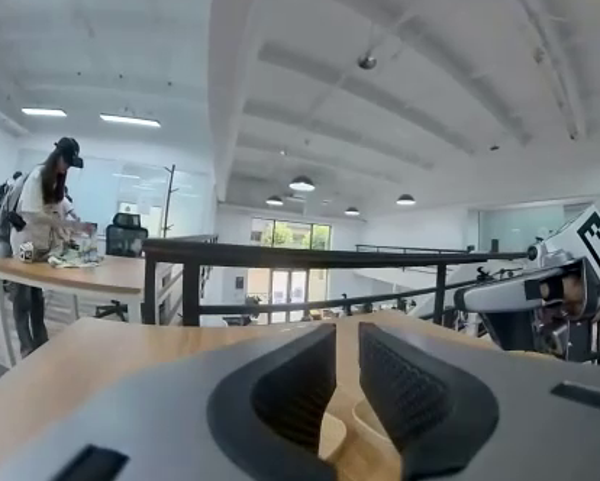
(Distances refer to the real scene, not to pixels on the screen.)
Going straight from point column 370, row 131 to point column 539, row 206 covers 4.68 meters.
The z-distance from the camera to point column 370, row 131 is 4.43 meters.
The direct distance between point column 526, row 138 and point column 363, row 231 works out to 5.57 meters.
